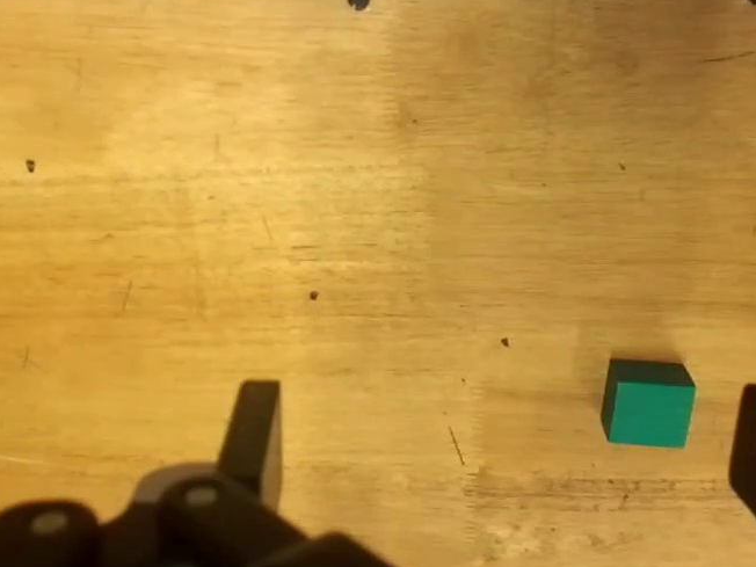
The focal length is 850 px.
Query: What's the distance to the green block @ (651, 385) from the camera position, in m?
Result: approx. 0.376m
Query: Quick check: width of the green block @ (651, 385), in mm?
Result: approx. 38mm
